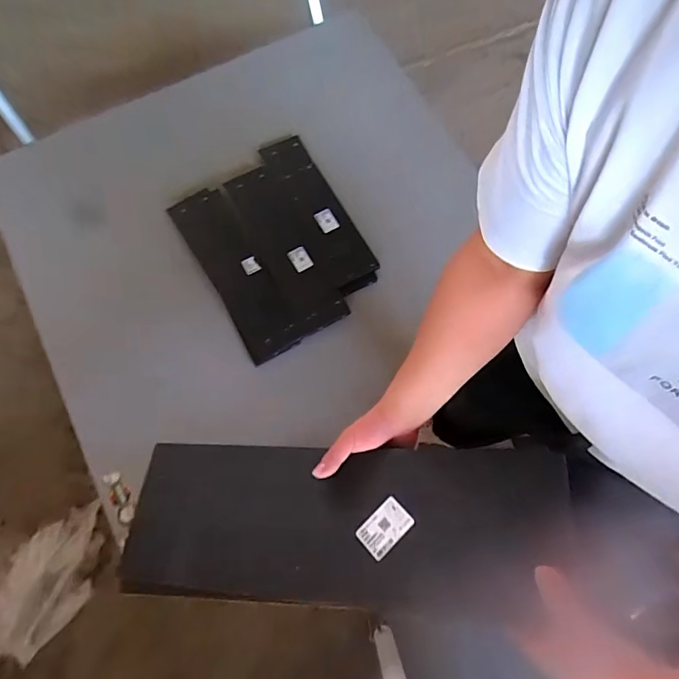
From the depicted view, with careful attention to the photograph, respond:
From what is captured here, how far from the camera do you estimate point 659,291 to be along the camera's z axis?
9.16 inches

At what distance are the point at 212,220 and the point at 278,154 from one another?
0.272 meters

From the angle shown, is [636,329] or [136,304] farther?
[136,304]

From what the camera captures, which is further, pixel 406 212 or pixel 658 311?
pixel 406 212

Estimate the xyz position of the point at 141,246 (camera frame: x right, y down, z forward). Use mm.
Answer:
(-458, -215, 1050)

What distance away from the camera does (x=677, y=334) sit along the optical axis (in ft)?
0.794

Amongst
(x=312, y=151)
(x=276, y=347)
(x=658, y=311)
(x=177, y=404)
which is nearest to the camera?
(x=658, y=311)

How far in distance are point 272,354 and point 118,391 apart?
20.85 inches

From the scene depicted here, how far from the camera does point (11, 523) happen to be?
4.759ft

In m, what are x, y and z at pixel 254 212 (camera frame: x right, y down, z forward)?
(-0.223, -0.330, 1.178)

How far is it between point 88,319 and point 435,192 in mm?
950

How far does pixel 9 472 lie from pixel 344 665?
1216 mm

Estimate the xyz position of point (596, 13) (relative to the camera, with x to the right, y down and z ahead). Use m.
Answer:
(0.126, -0.160, 0.219)

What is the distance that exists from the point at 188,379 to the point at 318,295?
0.493 metres

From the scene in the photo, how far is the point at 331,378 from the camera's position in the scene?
139.4 cm

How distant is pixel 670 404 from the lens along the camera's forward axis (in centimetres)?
28.4

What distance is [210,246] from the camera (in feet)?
3.650

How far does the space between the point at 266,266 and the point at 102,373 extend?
57.0 centimetres

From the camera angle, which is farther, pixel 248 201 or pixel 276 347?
pixel 248 201

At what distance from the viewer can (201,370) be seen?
4.319 ft

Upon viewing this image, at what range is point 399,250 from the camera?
115.9 cm

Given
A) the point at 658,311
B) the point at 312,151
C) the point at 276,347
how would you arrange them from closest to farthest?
the point at 658,311 → the point at 276,347 → the point at 312,151

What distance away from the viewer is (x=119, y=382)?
1300 mm
